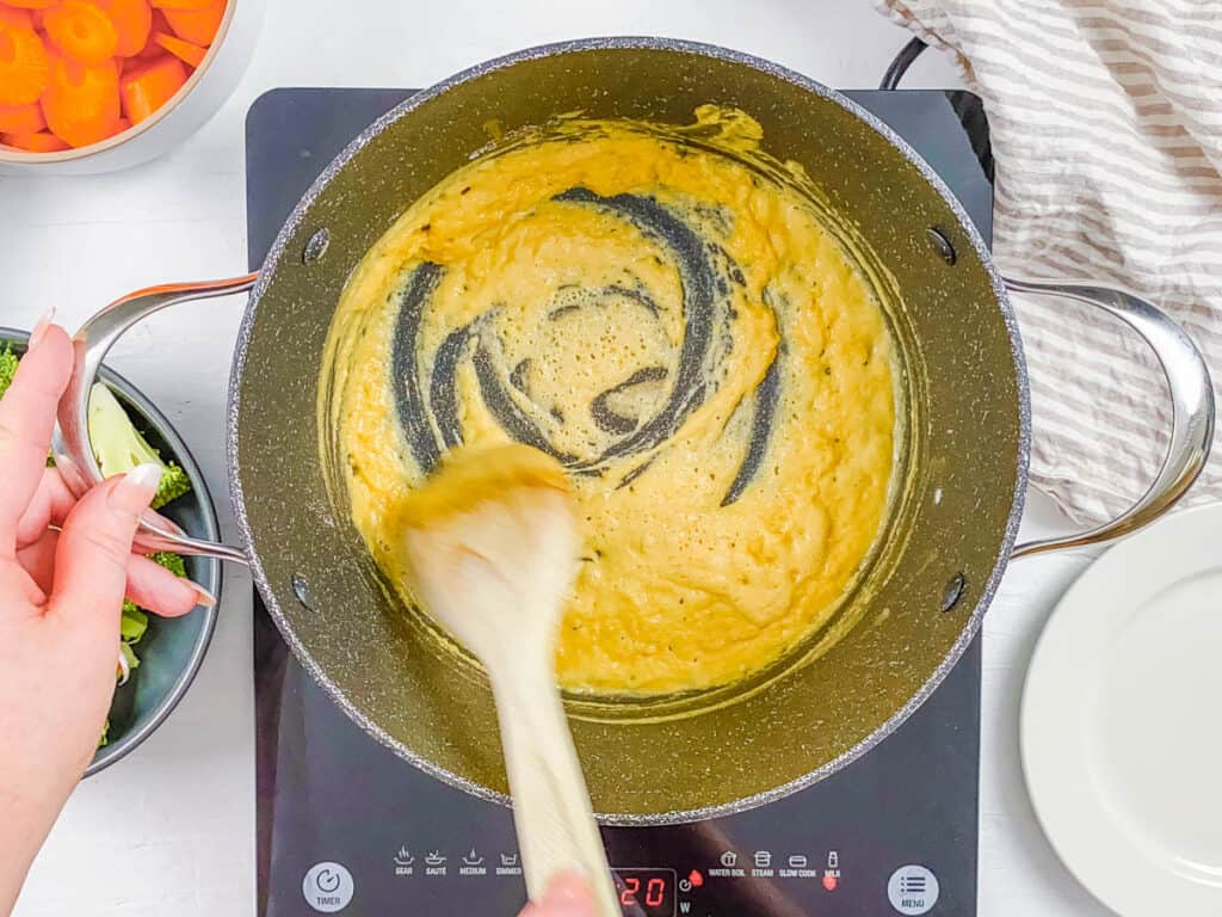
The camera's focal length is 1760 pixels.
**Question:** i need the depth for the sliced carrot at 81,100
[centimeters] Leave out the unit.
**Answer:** 68.2

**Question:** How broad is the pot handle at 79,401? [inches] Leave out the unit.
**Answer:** 3.4

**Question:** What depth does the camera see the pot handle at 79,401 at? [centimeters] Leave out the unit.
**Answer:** 60.0

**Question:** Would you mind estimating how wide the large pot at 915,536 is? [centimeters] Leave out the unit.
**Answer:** 29.3

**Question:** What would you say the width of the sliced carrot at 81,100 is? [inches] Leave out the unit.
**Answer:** 1.1

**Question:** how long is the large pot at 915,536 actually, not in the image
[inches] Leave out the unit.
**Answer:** 17.1

